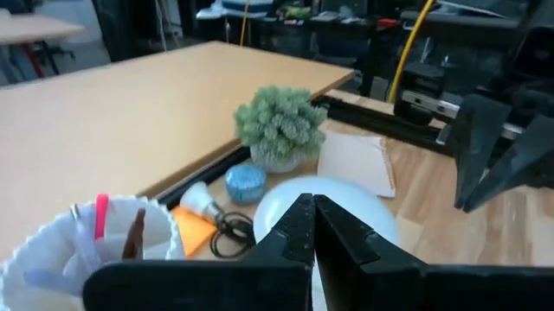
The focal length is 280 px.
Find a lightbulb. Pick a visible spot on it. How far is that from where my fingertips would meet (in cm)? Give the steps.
Where the fingertips would meet: at (305, 207), depth ≈ 11.0 cm
Lightbulb: at (196, 199), depth ≈ 38.0 cm
Forward = object depth - fingertip depth = 38.0 - 11.0 = 27.0 cm
Right of the fingertips ≈ -12.2 cm
Down from the fingertips ≈ 3.6 cm
Total distance = √(forward² + right² + down²) = √(27.0² + (-12.2)² + 3.6²) = 29.8 cm
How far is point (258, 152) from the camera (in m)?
0.43
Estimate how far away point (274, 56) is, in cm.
113.2
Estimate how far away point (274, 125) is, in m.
0.41
